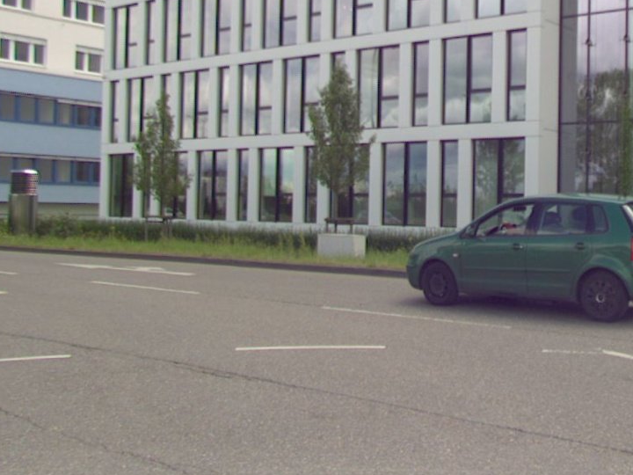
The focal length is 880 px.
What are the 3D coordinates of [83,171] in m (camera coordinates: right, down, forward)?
(-16.98, -4.78, 67.86)

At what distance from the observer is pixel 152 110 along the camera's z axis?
1651 inches

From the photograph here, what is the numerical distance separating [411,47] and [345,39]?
10.8ft

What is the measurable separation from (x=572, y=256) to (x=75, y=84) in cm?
5378

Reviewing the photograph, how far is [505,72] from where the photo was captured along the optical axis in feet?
93.1

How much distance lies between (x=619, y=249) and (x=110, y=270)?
11953 mm

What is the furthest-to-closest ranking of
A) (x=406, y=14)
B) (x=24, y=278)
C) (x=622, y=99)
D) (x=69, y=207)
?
(x=69, y=207), (x=406, y=14), (x=622, y=99), (x=24, y=278)

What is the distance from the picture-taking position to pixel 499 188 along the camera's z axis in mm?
28682

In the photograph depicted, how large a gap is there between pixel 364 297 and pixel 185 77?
30.0 m

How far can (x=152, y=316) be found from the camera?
1140cm

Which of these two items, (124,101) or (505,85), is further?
(124,101)

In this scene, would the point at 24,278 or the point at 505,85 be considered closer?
the point at 24,278

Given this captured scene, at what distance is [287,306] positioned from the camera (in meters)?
12.0

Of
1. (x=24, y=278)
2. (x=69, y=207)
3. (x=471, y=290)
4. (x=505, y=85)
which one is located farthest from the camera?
(x=69, y=207)

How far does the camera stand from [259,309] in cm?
1180

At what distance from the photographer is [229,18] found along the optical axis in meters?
37.9

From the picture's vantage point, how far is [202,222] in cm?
3939

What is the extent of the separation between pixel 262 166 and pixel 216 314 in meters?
26.0

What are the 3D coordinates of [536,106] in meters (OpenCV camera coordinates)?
(7.11, -4.08, 27.51)

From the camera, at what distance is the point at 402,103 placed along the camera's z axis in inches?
1237

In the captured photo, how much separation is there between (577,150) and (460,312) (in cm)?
2003

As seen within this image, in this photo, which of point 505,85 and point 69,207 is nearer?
point 505,85

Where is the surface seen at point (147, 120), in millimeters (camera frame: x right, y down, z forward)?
(-6294, -4333, 34383)
